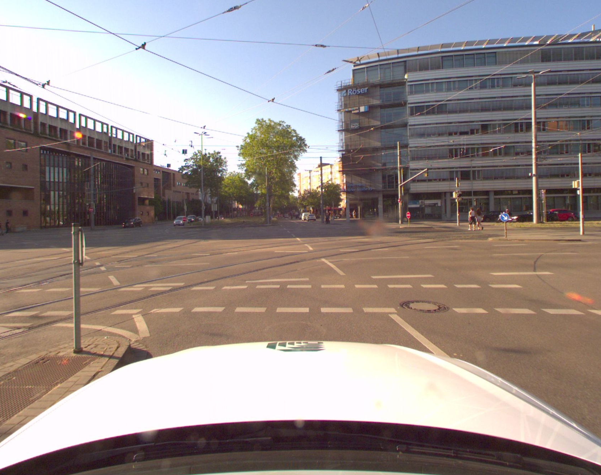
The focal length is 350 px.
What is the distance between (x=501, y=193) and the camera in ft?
167

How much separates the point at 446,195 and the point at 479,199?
4816mm

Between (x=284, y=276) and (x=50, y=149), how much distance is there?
2407 inches

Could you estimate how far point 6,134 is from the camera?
4564 cm

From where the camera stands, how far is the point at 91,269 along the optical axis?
10.9 m

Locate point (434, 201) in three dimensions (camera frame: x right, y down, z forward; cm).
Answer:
(2024, -545, 5297)

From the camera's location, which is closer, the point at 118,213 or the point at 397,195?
the point at 397,195

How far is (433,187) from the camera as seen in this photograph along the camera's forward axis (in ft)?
166

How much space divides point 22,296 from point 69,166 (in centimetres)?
5862

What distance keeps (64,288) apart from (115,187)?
64.3 metres

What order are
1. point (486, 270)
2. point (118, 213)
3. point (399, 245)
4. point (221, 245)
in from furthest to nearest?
point (118, 213)
point (221, 245)
point (399, 245)
point (486, 270)

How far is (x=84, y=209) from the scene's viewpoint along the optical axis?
5730 cm

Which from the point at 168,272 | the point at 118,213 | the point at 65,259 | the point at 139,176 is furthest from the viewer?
the point at 139,176

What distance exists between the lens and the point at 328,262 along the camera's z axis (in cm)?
1133

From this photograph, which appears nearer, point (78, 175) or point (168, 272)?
point (168, 272)

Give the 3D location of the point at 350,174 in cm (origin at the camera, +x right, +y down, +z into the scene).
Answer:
(787, -999, 5439)

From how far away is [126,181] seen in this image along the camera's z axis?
68554 mm

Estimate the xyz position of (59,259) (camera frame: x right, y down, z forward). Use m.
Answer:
(-9.53, 0.85, 13.53)

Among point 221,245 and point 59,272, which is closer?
point 59,272

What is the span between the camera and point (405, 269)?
9.51m

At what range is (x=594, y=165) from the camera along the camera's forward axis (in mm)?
48847

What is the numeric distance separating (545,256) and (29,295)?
14.4 meters

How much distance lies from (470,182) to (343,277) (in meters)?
48.3
